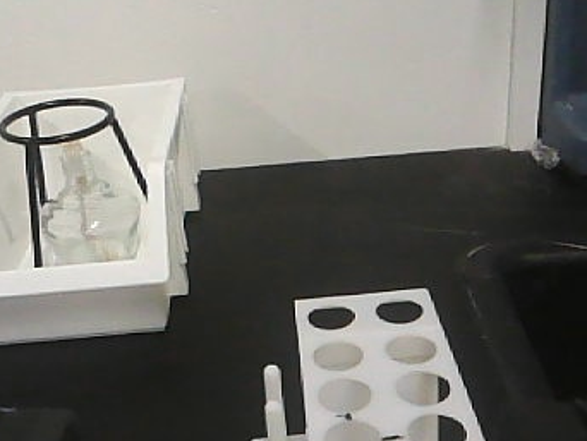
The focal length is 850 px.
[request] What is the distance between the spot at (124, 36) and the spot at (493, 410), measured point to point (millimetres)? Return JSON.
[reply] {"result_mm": 464}
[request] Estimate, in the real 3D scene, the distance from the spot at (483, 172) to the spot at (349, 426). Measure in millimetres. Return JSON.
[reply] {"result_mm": 458}
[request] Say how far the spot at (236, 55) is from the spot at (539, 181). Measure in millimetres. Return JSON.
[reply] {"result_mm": 286}
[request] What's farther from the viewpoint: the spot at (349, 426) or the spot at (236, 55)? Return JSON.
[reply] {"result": "spot at (236, 55)"}
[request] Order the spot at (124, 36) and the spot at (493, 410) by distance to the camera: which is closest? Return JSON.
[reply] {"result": "spot at (493, 410)"}
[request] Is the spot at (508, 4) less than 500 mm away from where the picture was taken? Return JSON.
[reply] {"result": false}
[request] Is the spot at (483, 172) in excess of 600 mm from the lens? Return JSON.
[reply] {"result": true}
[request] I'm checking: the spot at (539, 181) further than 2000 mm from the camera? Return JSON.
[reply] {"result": false}
